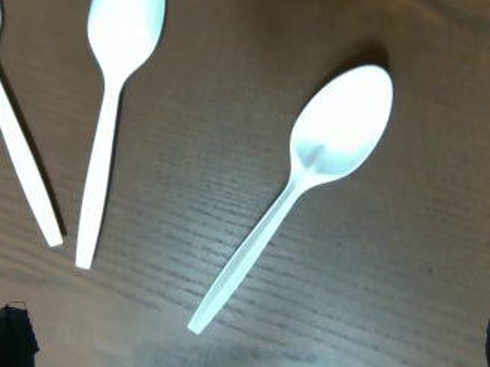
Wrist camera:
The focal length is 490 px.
(1) Tell the distance of the fingers tips to the white plastic spoon at <126, 14>. Use centimeters. Answer in JSON.
Solution: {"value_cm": 18.7}
